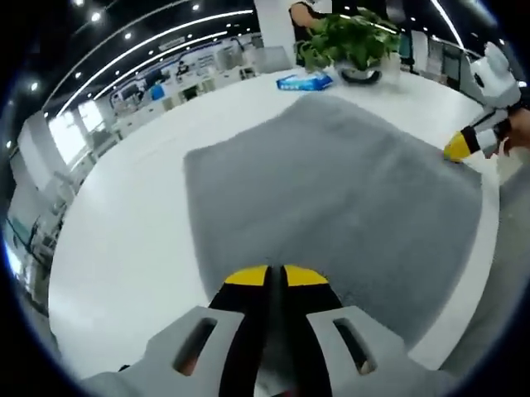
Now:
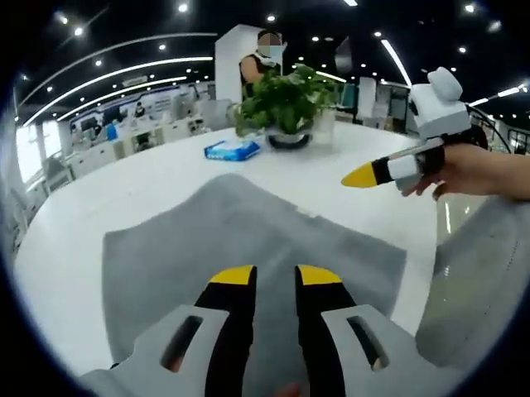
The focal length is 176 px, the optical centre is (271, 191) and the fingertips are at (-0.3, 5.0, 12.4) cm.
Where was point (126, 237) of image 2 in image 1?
[213, 153]
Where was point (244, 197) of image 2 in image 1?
[345, 108]
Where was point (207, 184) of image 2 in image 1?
[299, 100]
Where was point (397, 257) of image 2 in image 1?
[475, 178]
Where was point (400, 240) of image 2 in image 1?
[474, 166]
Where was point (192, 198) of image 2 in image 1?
[285, 113]
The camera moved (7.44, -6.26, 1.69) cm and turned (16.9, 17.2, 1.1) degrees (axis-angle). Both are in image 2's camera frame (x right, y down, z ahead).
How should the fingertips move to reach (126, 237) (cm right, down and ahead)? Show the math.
In image 1: (213, 153)
Lens distortion: too large to triangulate
Depth ≈ 21.2 cm
Right of the camera ≈ -24.4 cm
Down from the camera ≈ 7.8 cm
From the fingertips = (right, down, depth) − fingertips = (-24.4, 7.8, 21.2) − (-0.3, 5.0, 12.4) = (-24.1, 2.8, 8.8) cm
Between the fingers? no
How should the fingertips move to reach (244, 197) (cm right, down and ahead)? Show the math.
In image 1: (345, 108)
Lens distortion: too large to triangulate
Depth ≈ 28.0 cm
Right of the camera = (x − centre x) × depth ÷ focal length = (244 − 271) × 28.0 ÷ 176 = -4.3 cm
Down from the camera = (y − centre y) × depth ÷ focal length = (197 − 191) × 28.0 ÷ 176 = 1.0 cm
From the fingertips = (right, down, depth) − fingertips = (-4.3, 1.0, 28.0) − (-0.3, 5.0, 12.4) = (-4.0, -4.0, 15.6) cm
Between the fingers? no
